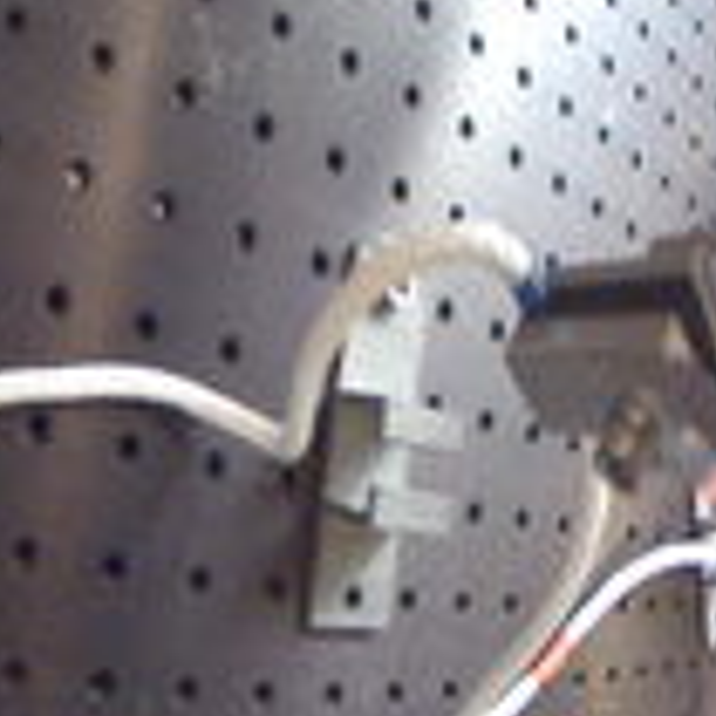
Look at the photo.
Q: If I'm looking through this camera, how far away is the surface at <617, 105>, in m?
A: 0.292 metres
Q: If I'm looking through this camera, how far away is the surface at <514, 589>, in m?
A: 0.262 metres
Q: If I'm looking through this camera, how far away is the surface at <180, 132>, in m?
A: 0.188 metres
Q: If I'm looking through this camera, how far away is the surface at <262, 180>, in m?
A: 0.202 metres
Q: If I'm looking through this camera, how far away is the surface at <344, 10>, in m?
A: 0.215 metres
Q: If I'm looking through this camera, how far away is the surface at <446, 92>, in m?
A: 0.239 metres
